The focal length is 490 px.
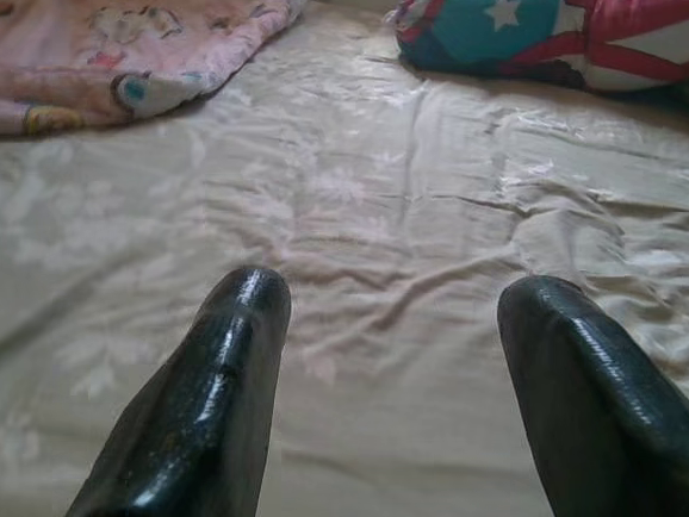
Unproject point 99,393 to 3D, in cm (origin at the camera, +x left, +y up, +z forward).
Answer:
(18.5, -10.2, 36.3)

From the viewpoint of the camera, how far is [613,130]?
2.861 feet

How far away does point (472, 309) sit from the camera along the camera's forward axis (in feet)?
1.560

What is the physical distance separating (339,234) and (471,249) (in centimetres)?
15.5

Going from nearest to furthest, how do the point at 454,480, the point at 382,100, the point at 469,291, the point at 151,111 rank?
the point at 454,480 → the point at 469,291 → the point at 151,111 → the point at 382,100

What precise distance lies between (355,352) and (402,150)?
0.409 m

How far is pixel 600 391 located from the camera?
0.208 feet

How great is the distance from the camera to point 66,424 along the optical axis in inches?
13.44

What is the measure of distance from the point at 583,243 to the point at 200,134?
54.4 cm

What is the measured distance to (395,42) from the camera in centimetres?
115.6

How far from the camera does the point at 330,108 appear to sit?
0.821 metres

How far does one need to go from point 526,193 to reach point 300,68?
0.524m

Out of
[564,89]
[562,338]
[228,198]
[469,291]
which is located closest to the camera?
[562,338]

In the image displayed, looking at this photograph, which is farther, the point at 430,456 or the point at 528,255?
the point at 528,255

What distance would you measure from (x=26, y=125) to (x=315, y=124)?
389 mm

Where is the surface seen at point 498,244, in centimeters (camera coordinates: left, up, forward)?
(-18.5, 1.7, 57.1)

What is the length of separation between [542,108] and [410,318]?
656 millimetres

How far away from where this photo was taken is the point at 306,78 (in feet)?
3.003

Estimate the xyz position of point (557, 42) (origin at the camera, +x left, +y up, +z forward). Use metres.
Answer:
(-0.431, 0.439, 0.961)

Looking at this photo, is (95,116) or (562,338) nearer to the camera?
(562,338)

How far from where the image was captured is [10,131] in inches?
24.01

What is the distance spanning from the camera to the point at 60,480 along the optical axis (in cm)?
31.2
